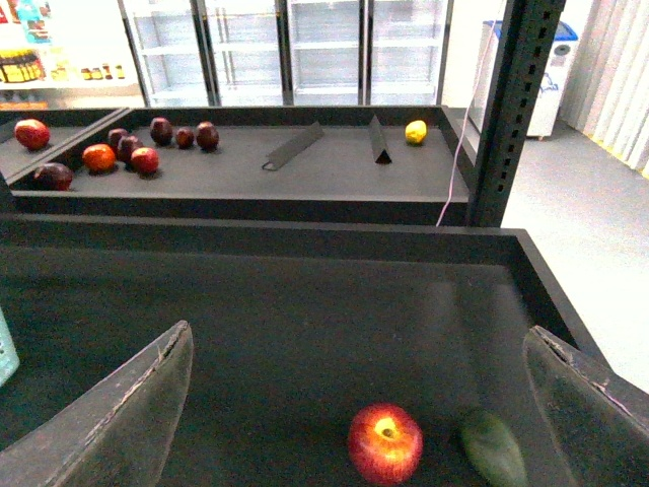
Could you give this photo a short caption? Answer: A gripper hovers over a dark display bin in a shop-like space, with produce scattered around.
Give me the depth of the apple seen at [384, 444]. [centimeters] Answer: Close to 41.8 cm.
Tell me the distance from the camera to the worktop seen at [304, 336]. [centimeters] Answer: I'd say 63.7 cm.
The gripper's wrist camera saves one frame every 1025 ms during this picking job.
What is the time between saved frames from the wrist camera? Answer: 1025 ms
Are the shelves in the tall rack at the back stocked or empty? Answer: The shelves that can be seen in the rack look empty.
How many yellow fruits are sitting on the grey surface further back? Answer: Just one
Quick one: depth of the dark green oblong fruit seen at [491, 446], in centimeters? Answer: Its depth is about 43.2 cm.
